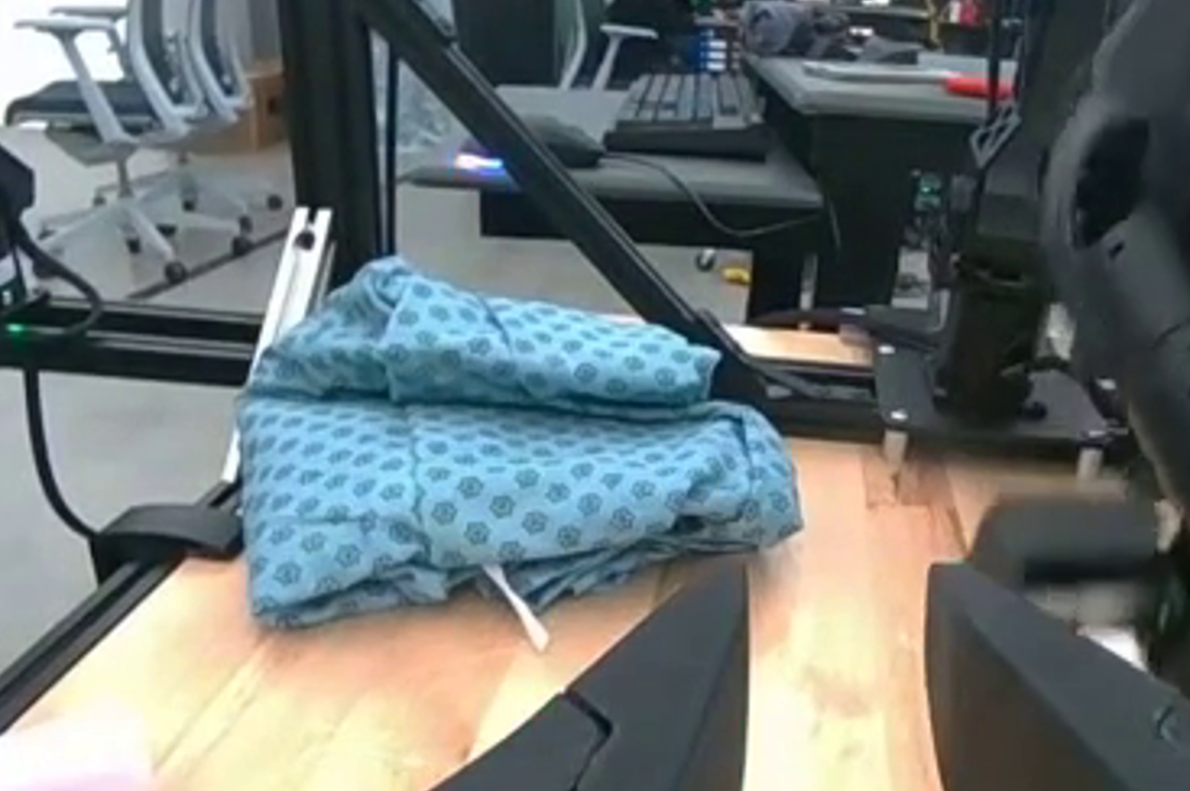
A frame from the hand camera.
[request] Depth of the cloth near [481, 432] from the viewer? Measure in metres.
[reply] 0.453m.
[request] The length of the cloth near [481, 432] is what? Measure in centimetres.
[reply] 22.8cm.
